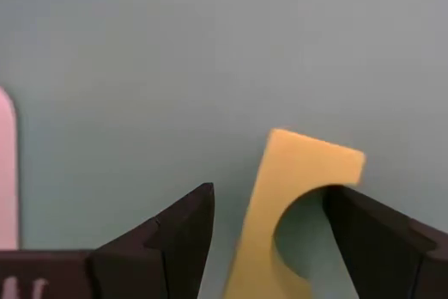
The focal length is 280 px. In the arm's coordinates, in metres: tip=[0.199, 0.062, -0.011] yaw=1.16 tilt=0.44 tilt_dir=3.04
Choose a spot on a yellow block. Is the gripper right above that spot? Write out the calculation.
Yellow block: pixel (299, 173)
Going straight down, the gripper lands at: (271, 193)
Error right in the image ≈ 0.009 m
Error up in the image ≈ 0.009 m
Image right, in the arm's axes = (cos(yaw), sin(yaw)) = (cos(1.16), sin(1.16)) = (0.399, 0.917)
Image up, in the arm's axes = (-sin(yaw), cos(yaw)) = (-0.917, 0.399)
Move = error right × image right + error up × image up = 0.009 × (0.399, 0.917) + 0.009 × (-0.917, 0.399) = (-0.005, 0.012) m
Target = tip + move = (0.199, 0.062) + (-0.005, 0.012) = (0.194, 0.074) m
Length of the move = √((-0.005)² + 0.012²) = 0.013 m
Lined up (within 0.02 m)? 0.013 < 0.02, so yes
